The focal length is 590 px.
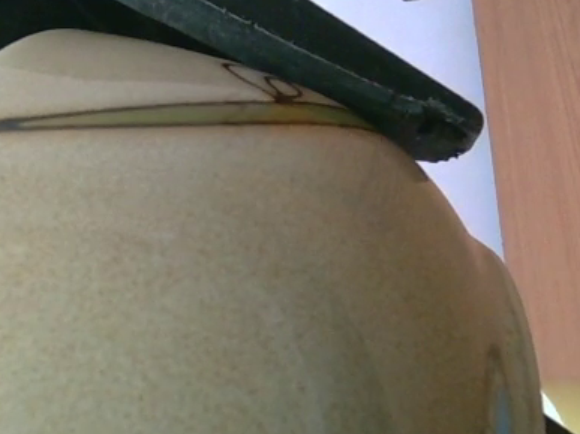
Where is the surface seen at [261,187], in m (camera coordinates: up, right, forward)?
(0.003, -0.003, 0.062)

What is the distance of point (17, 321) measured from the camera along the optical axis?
47 millimetres

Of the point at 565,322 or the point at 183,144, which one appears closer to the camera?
the point at 183,144

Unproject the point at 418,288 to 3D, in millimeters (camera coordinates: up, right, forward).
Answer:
(-8, 14, 66)

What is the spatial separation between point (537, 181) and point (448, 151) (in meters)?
0.529

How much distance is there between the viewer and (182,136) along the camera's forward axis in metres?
0.063

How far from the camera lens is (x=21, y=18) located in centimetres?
8.8

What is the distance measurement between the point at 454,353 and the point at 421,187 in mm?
23

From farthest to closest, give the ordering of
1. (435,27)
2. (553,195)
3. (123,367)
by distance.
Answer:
(435,27) → (553,195) → (123,367)

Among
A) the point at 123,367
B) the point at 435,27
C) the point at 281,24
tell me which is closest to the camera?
the point at 123,367

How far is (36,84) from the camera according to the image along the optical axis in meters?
0.063

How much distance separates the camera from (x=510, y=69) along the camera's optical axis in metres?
0.600

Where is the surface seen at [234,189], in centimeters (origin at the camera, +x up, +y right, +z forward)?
(0.3, -0.6, 6.0)

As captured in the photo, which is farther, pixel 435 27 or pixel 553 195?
pixel 435 27

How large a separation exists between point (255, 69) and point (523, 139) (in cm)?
56.4

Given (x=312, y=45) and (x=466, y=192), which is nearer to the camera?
(x=312, y=45)

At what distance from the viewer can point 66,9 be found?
0.093m

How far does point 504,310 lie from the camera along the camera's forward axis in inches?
2.95

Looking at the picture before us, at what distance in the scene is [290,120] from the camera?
0.229 feet

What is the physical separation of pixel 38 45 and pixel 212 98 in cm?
2.3

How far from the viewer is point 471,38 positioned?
0.681 m

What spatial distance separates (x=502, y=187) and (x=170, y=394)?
2.138 ft
